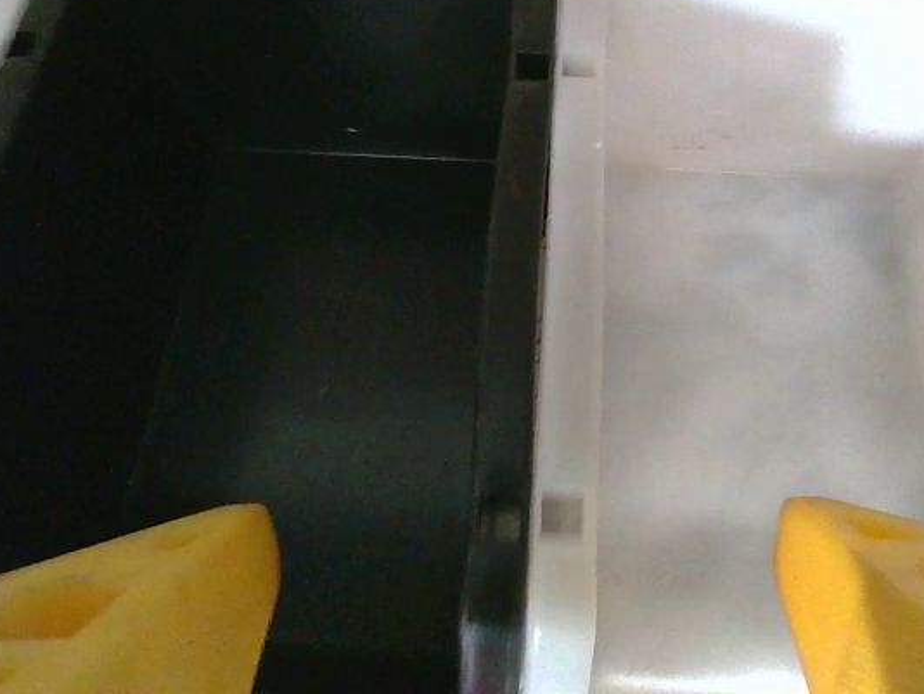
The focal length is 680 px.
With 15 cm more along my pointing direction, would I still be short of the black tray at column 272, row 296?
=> No
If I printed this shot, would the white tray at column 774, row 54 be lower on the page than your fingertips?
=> No.
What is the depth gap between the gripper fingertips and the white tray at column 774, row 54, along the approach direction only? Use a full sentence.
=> In the gripper's forward direction, the gap from the tips to the white tray at column 774, row 54 measures 11.0 cm.
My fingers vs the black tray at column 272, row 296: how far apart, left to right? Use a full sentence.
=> Lining my fingers up with the black tray at column 272, row 296 takes a sideways move of 7.4 cm left.
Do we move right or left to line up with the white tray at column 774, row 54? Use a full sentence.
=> In this image, the white tray at column 774, row 54 sits on the gripper's right.
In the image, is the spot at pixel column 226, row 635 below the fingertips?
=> Yes.
